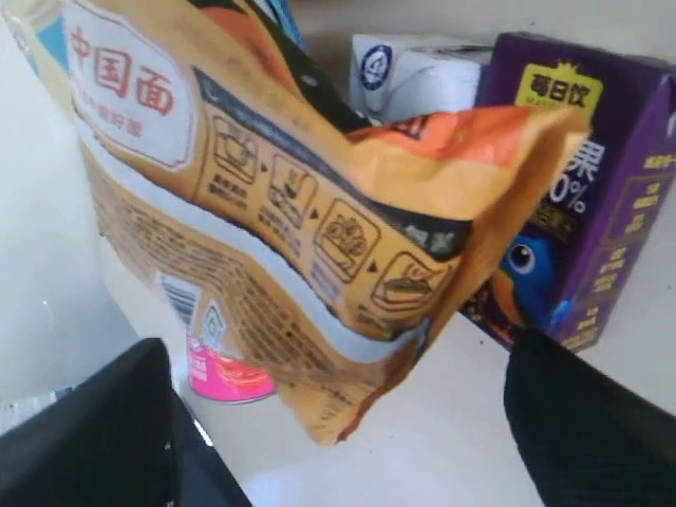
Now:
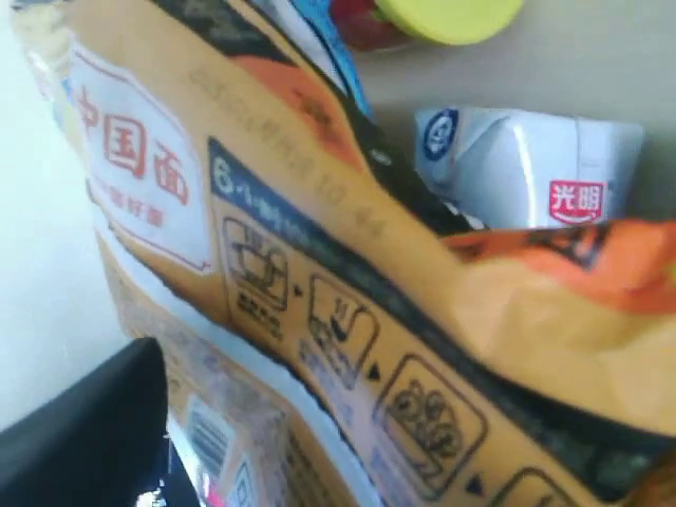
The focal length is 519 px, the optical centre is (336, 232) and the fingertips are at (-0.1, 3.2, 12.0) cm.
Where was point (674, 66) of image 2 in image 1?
out of view
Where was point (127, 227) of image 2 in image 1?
[110, 136]
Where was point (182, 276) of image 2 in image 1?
[157, 172]
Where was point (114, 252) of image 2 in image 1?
[98, 158]
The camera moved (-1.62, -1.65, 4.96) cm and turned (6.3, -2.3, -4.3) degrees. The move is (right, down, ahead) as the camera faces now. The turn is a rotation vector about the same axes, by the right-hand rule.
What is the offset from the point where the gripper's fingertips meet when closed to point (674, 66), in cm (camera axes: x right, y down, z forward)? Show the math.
In image 1: out of view, so can't triangulate
Depth ≈ 13.1 cm
Right of the camera ≈ 8.4 cm
Down from the camera ≈ -4.1 cm
From the fingertips = (right, down, depth) - fingertips = (8.4, -4.1, 13.1) - (-0.1, 3.2, 12.0) = (8.5, -7.3, 1.1) cm
Between the fingers? no
